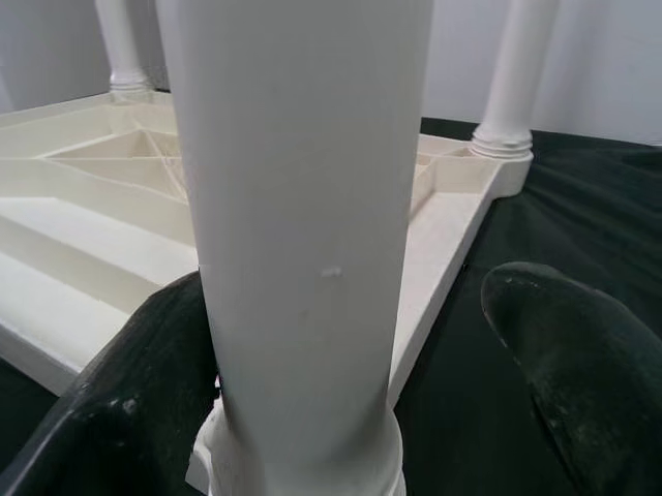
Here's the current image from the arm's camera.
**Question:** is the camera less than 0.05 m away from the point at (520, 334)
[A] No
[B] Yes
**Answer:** A

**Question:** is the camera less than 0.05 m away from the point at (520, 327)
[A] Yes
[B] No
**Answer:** B

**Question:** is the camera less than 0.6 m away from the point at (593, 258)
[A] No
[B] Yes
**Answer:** B

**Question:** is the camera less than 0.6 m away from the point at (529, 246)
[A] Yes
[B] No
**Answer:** A

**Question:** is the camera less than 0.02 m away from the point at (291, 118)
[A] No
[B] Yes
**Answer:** A

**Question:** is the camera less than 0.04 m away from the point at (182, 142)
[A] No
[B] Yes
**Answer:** A

